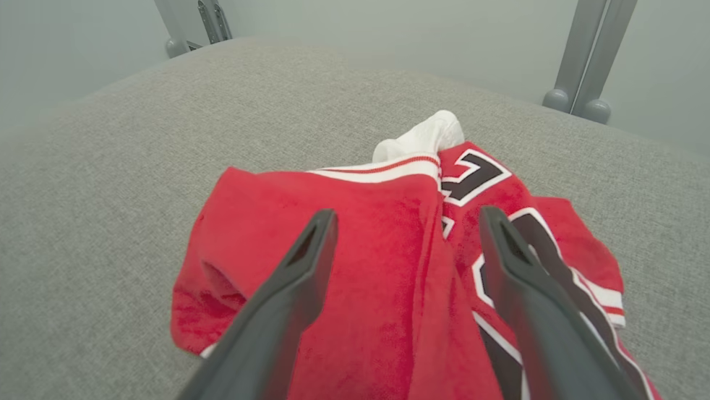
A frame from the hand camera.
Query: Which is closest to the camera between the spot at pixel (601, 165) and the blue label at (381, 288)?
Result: not in view
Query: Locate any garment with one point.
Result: (380, 249)
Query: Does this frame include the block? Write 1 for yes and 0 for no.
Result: 0
